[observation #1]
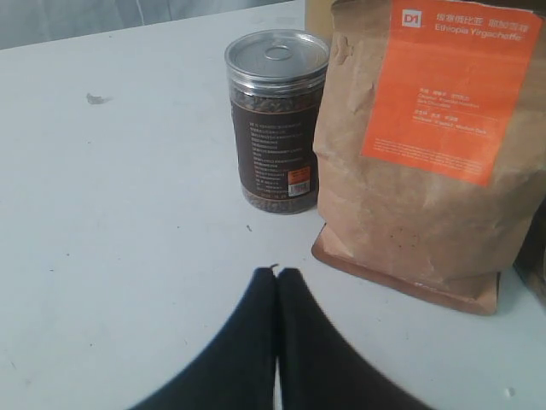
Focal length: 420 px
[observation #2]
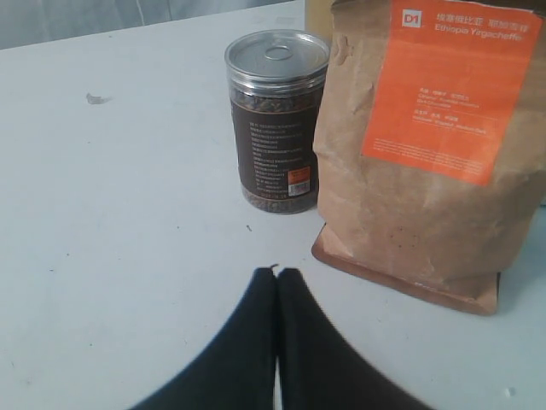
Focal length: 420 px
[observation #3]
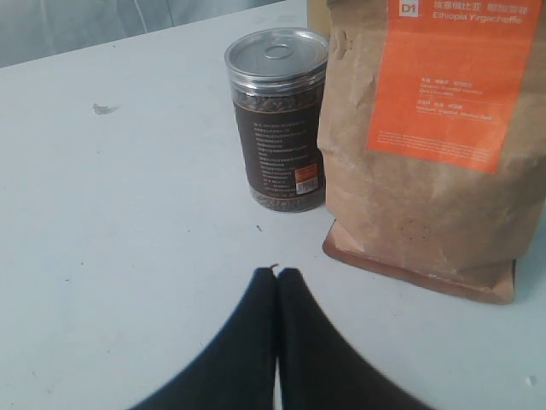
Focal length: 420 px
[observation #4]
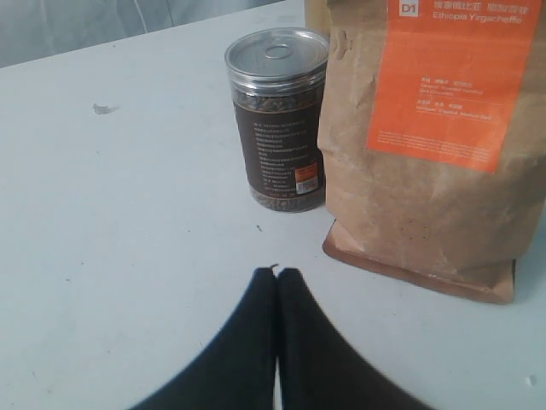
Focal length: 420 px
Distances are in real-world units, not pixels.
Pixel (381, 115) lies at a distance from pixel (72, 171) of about 31.5 cm.
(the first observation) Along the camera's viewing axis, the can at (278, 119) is 27.1 cm out.
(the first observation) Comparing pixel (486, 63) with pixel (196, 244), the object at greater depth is pixel (196, 244).
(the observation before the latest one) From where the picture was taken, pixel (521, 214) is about 21.7 cm away.
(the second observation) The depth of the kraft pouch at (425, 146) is 21.6 cm.
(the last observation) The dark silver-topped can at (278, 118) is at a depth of 27.1 cm.
